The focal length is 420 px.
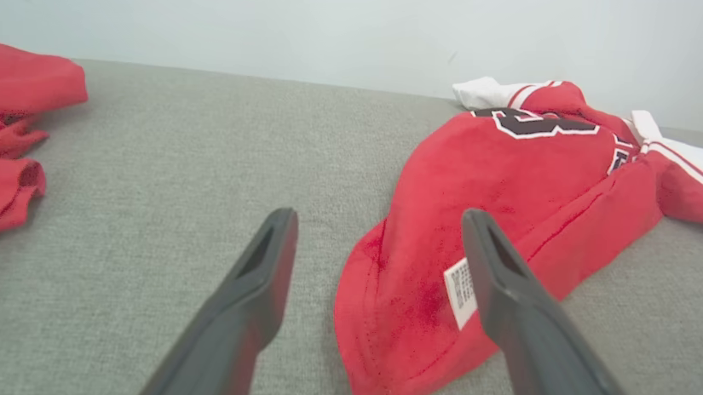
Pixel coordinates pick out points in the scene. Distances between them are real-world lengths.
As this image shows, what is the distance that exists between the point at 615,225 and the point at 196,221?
0.241 metres

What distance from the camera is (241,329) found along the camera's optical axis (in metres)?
0.077

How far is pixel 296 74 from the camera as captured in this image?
592mm

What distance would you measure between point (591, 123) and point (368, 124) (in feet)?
0.589

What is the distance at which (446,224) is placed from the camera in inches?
8.47

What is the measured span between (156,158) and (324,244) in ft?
0.411

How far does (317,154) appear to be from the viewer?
0.954 ft

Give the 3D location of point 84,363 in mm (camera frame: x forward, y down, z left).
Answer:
(164, 64, 103)

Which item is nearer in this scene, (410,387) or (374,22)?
(410,387)

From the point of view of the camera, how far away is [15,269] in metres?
0.189

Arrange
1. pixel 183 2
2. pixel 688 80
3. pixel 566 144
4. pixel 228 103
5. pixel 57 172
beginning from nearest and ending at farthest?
pixel 57 172 < pixel 566 144 < pixel 228 103 < pixel 183 2 < pixel 688 80

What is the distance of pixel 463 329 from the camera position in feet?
0.571

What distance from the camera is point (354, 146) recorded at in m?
0.306

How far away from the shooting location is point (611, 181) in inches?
10.05

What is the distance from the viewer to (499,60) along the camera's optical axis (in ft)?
2.015

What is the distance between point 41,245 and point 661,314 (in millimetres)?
323

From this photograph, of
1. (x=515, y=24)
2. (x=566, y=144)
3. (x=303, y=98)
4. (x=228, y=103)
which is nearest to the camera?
(x=566, y=144)

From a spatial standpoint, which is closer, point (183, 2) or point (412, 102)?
point (412, 102)

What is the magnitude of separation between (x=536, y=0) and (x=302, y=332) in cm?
58.4

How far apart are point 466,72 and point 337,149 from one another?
1.307 ft

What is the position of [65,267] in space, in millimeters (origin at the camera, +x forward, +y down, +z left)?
(193, 32, 131)

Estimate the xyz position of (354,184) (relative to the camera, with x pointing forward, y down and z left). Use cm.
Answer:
(26.8, -0.9, -0.2)

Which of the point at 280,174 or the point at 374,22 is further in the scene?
the point at 374,22
